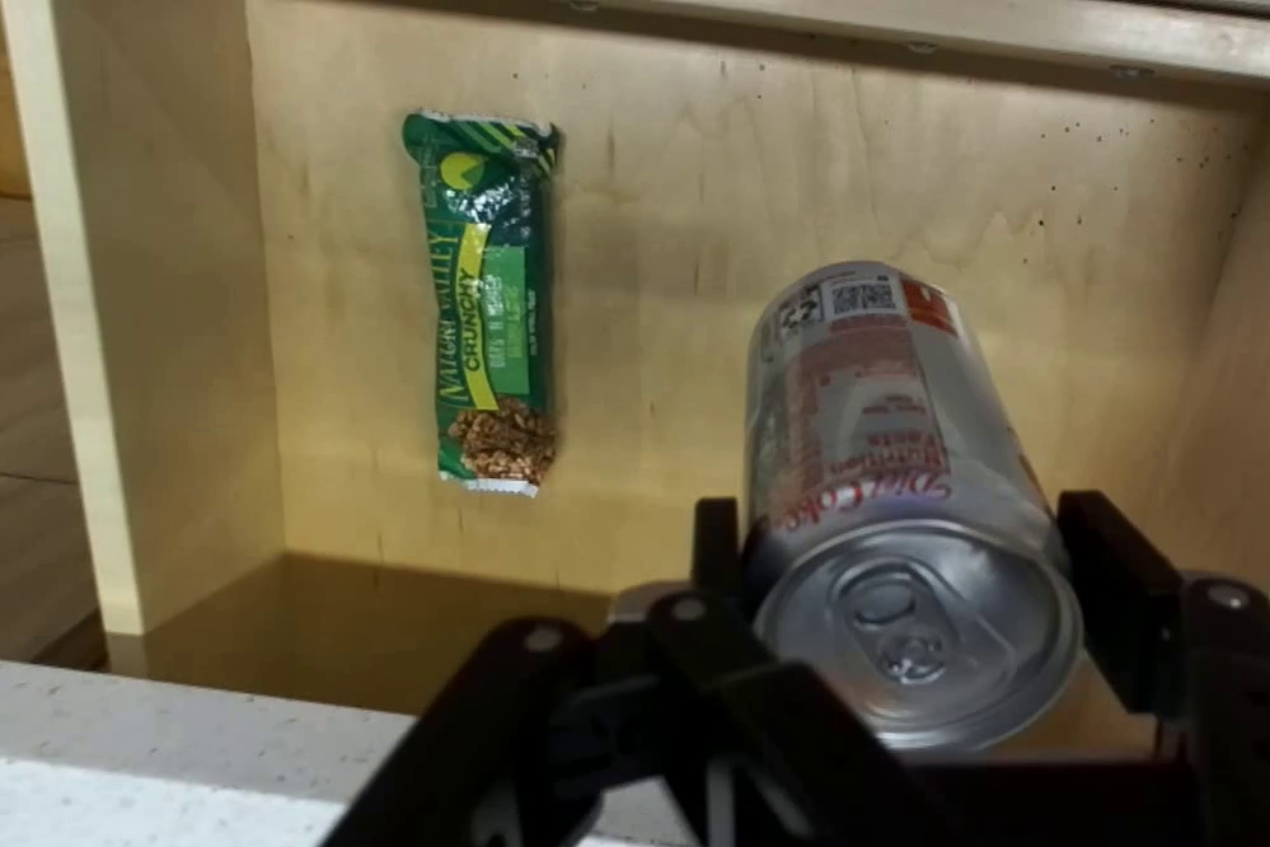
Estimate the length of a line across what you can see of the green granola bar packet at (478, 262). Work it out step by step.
Actual size ≈ 12.7 cm
Endpoints: (477, 489), (480, 117)
Apparent size = √((480 − 477)² + (489 − 117)²) = 372 px
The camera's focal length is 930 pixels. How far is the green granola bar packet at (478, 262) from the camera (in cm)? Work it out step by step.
Depth = focal length × actual size / apparent size = 930 × 12.7 / 372 = 31.8 cm
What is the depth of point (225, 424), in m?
0.327
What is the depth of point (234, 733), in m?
0.250
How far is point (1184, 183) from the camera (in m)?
0.313
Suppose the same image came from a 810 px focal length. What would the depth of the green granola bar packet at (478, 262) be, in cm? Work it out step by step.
Depth = focal length × actual size / apparent size = 810 × 12.7 / 372 = 27.7 cm
